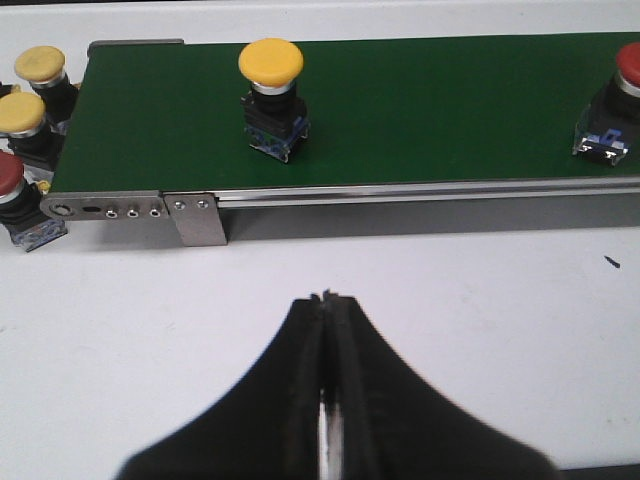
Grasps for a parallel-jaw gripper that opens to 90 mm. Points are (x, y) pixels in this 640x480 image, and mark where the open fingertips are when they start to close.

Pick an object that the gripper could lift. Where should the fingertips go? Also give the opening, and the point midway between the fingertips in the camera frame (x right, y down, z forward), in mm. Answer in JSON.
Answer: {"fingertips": [[239, 77], [311, 112]], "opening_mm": 57, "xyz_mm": [-30, -79, 316]}

